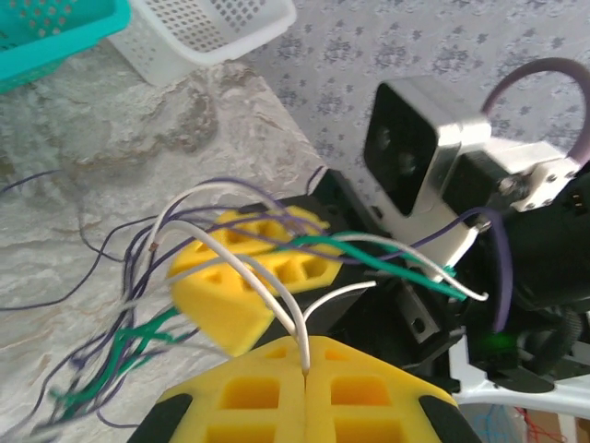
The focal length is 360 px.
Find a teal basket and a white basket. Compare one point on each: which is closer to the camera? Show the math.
Teal basket: pixel (40, 48), depth: about 25.0 cm
White basket: pixel (172, 37), depth: about 33.6 cm
Comparison: 25.0 < 33.6
Answer: teal basket
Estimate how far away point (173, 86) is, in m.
0.454
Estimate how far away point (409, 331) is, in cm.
15.5
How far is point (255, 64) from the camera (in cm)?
65.5
